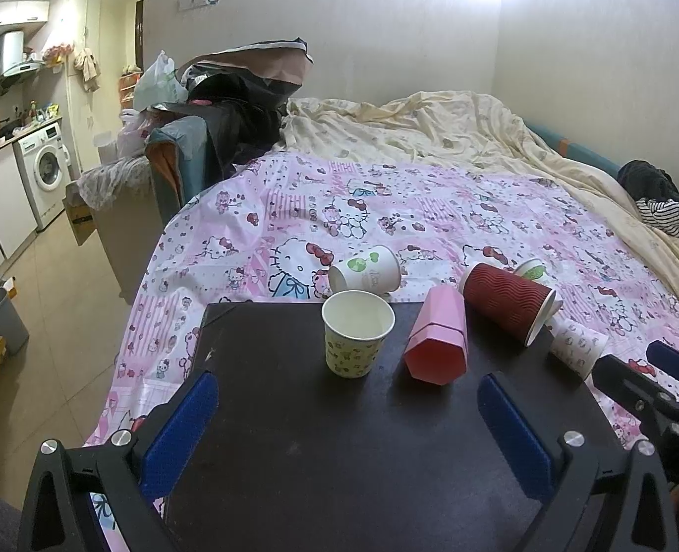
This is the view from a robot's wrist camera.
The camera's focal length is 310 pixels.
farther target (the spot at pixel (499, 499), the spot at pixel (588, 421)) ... The spot at pixel (588, 421)
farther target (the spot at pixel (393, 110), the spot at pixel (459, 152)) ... The spot at pixel (393, 110)
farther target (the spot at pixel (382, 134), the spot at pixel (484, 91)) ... The spot at pixel (484, 91)
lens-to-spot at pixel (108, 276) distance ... 3.9 ft
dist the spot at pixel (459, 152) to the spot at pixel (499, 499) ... 4.2 ft
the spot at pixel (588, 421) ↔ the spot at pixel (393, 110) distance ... 5.0 ft
